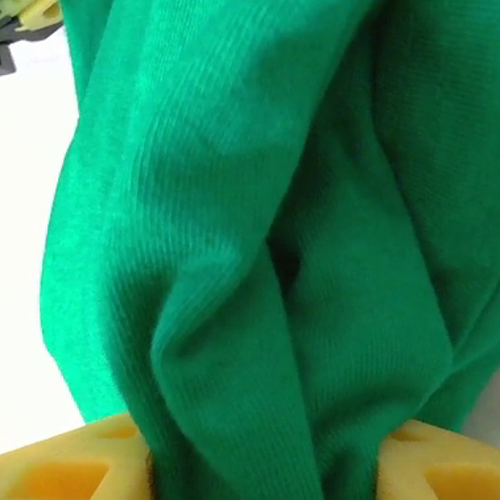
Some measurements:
Needed: the hand-frame displacement taking the fingertips to the green cloth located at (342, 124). Measure in inches.
right: 0.5 inches; up: 2.1 inches; forward: 0.3 inches

